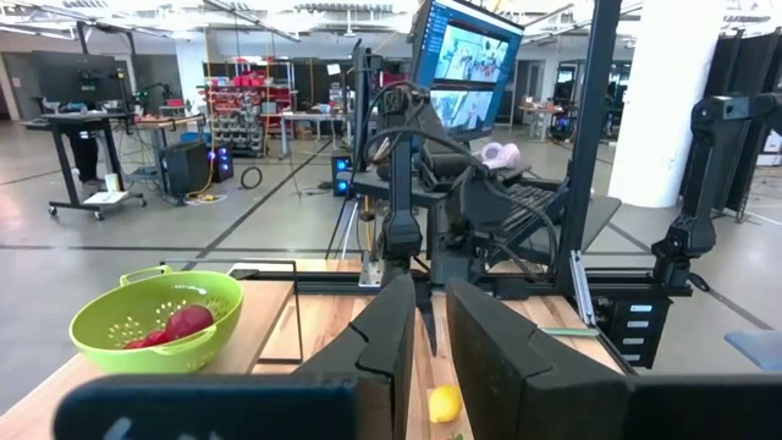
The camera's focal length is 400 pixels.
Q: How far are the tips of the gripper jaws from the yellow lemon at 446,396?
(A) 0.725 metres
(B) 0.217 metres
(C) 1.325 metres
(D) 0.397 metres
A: (D)
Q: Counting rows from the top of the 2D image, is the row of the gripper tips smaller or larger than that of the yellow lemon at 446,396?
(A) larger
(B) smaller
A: (B)
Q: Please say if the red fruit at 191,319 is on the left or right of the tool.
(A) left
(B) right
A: (A)
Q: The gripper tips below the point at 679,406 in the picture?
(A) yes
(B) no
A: (B)
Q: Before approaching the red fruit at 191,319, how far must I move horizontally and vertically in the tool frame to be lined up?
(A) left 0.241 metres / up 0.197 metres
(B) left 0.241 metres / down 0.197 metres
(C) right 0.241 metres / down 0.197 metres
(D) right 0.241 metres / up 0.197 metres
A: (B)
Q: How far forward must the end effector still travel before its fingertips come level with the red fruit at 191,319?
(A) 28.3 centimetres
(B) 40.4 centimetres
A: (A)
